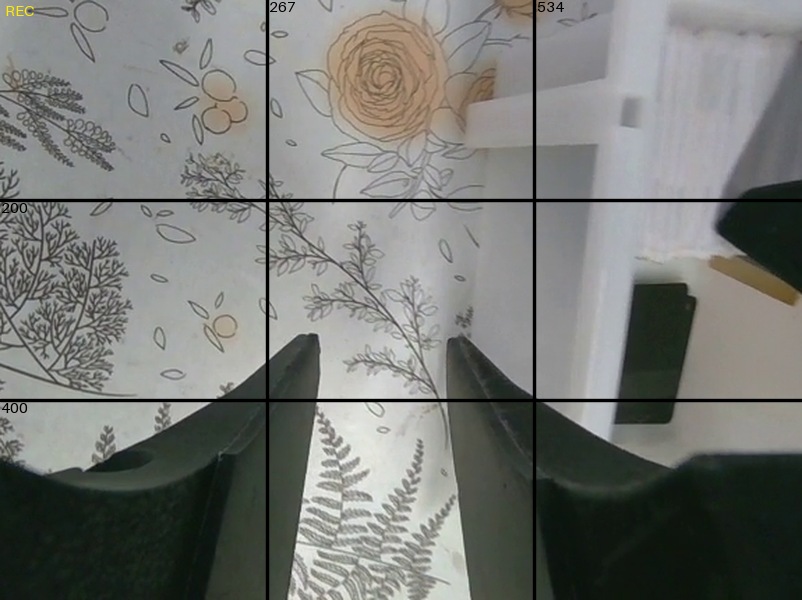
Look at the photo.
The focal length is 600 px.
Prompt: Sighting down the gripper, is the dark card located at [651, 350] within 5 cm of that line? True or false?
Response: False.

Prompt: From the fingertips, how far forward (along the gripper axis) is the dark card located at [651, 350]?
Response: About 4.5 cm.

